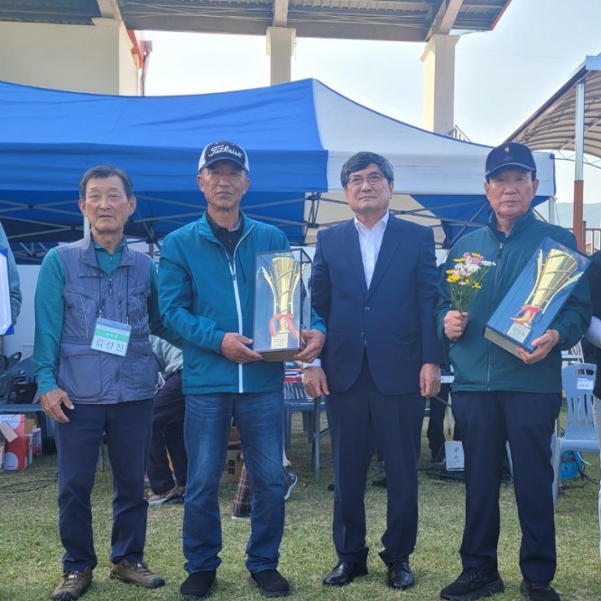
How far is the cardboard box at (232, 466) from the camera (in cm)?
566.4
